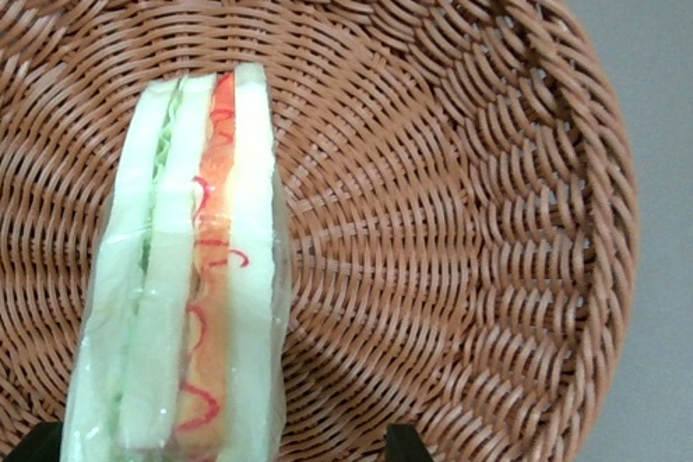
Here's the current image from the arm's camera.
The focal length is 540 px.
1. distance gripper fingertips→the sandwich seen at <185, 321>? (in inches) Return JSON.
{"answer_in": 1.8}
